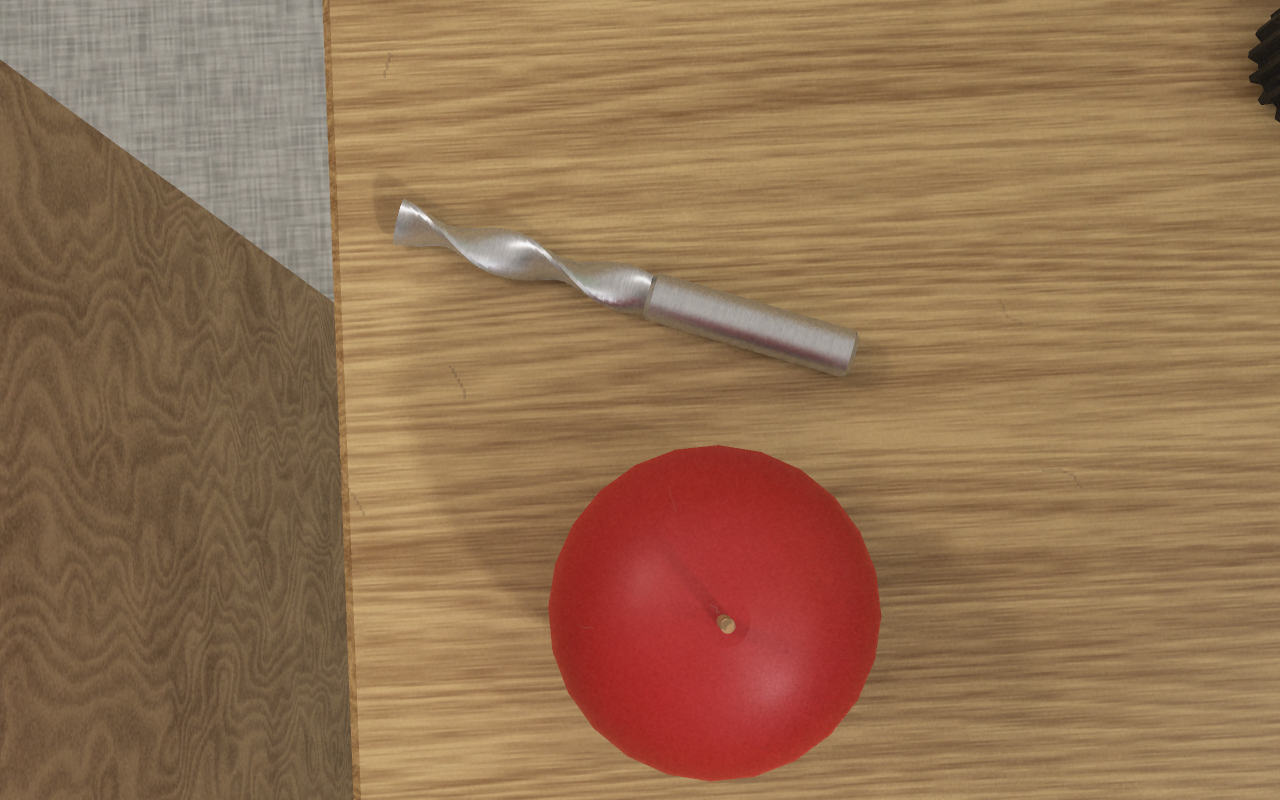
Between the surface at (x=805, y=643) and the surface at (x=1100, y=759), how far is it? (Unit: centimetres) 9.4 cm.
Which one is more distant from the lens: the surface at (x=1176, y=419) or the surface at (x=805, y=643)? The surface at (x=1176, y=419).
Figure out whether the surface at (x=800, y=479) or the surface at (x=1156, y=99) is nearer the camera. The surface at (x=800, y=479).
What's the distance from my viewpoint to the surface at (x=1125, y=401)? (Unit: centimetres) 30.6 cm.
What depth would a depth sensor at the camera report for the surface at (x=1100, y=759)? (Unit: centimetres) 30.0 cm.
